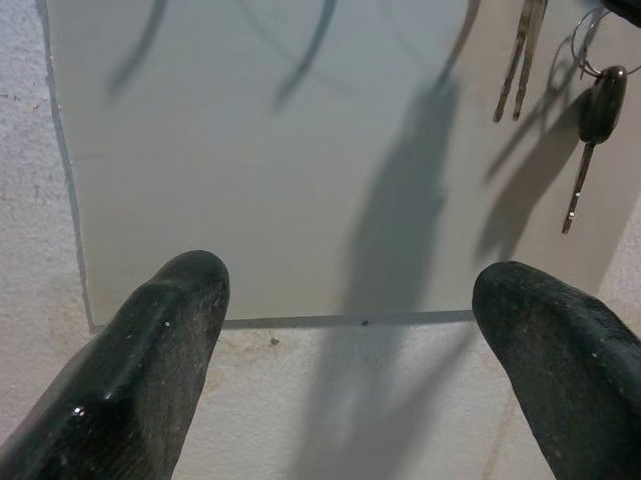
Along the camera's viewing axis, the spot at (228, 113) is 172 mm out.
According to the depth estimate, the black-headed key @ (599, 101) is 186 mm from the camera.
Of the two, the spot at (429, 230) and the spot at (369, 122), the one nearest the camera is the spot at (369, 122).
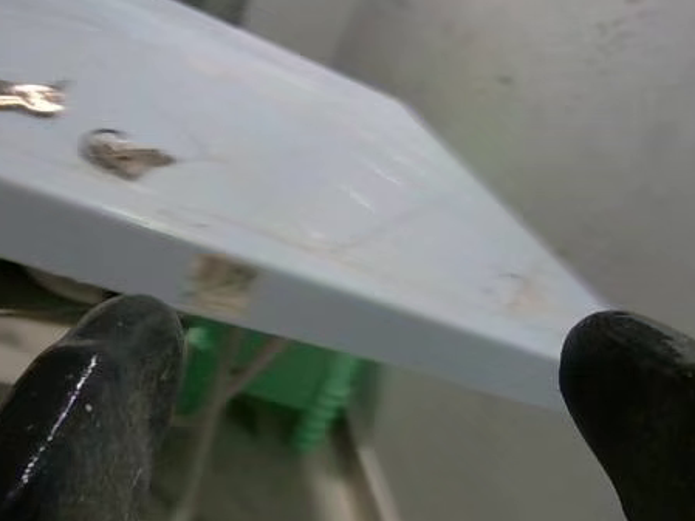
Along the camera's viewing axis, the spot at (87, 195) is 287 mm out.
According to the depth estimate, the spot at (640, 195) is 893 mm from the camera.
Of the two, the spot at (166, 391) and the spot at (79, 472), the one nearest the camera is the spot at (79, 472).
